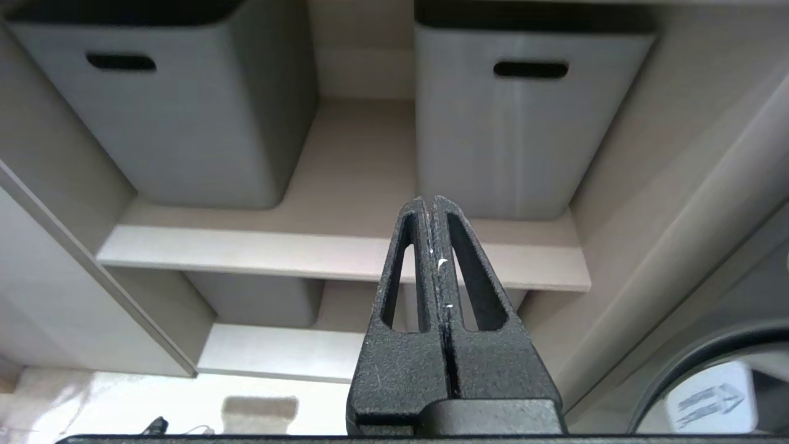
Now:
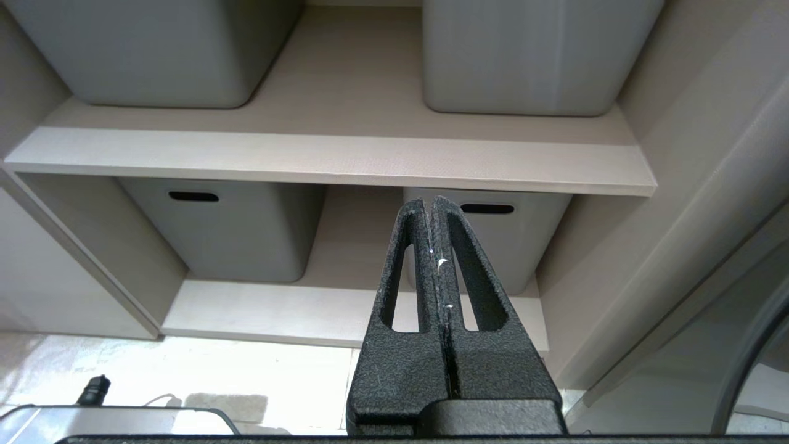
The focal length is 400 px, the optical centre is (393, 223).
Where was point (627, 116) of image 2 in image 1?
[575, 221]
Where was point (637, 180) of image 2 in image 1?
[577, 279]
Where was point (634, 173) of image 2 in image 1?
[575, 273]
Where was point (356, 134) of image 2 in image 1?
[364, 235]
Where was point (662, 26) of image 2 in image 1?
[595, 167]
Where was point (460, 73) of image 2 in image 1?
[444, 193]
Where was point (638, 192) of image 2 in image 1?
[577, 288]
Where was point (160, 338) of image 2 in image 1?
[195, 375]
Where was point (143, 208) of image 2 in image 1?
[186, 274]
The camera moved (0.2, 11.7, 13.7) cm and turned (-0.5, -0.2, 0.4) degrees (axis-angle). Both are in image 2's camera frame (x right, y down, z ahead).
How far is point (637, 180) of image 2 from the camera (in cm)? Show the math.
In image 1: (577, 279)
Lens distortion: small
With the camera's turn undone = (577, 279) rotated by (0.5, 0.2, -0.4) degrees = (579, 274)
Parallax in y = 274 - 180 = 94 px
Pixels from centre = 274 - 223 = 51 px
Depth = (focal length * move down - pixels from centre * move ahead) / parallax = (400 * 11.7 - 51 * 13.7) / 94 = (4680 - 698.7) / 94 = 3981.3 / 94 = 42.4 cm
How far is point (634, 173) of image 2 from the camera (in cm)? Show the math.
In image 1: (575, 273)
Lens distortion: small
With the camera's turn undone = (575, 273) rotated by (0.5, 0.2, -0.4) degrees = (577, 268)
Parallax in y = 268 - 173 = 95 px
Pixels from centre = 268 - 223 = 45 px
Depth = (focal length * move down - pixels from centre * move ahead) / parallax = (400 * 11.7 - 45 * 13.7) / 95 = (4680 - 616.5) / 95 = 4063.5 / 95 = 42.8 cm
